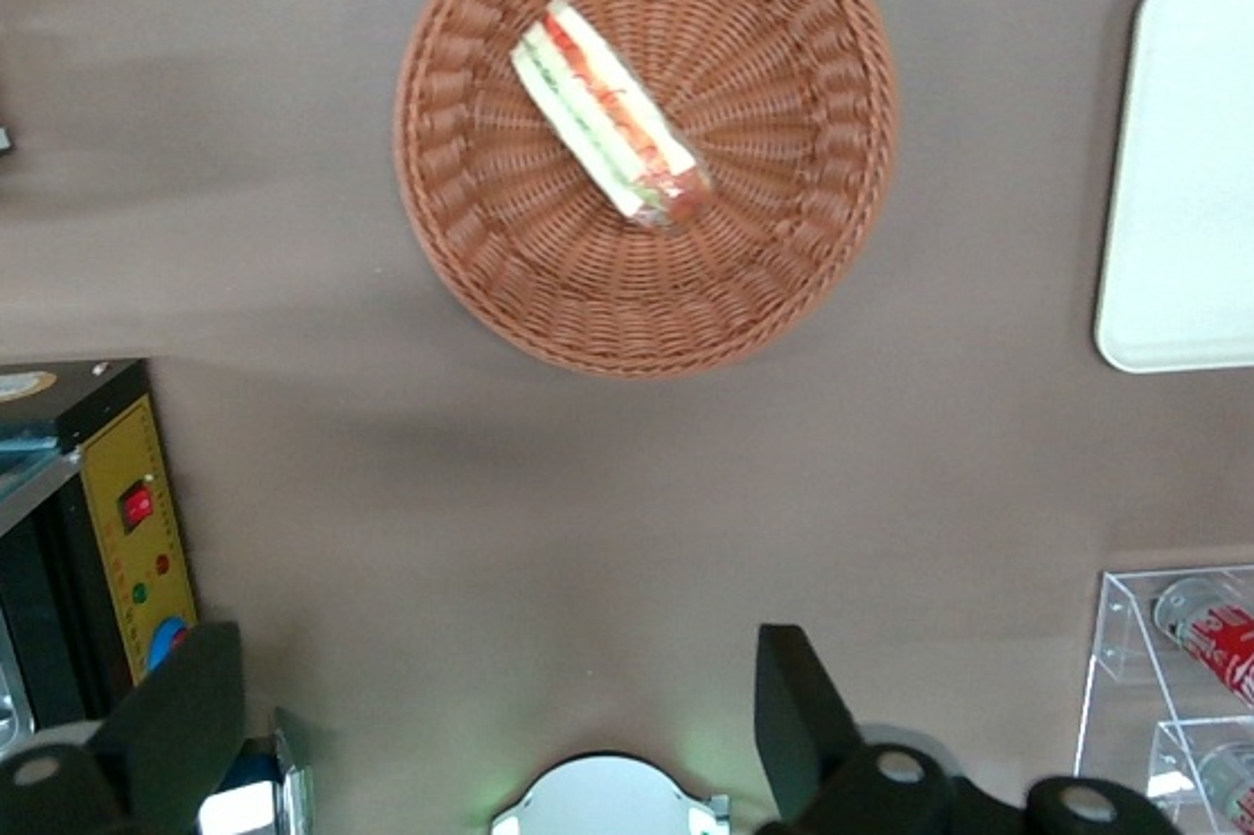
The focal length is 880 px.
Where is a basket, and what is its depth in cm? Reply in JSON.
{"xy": [791, 232], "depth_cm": 56.2}
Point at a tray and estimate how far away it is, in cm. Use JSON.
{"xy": [1205, 165], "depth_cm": 57.1}
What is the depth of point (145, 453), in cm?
59.2
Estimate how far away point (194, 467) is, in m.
0.636
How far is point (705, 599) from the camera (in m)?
0.675
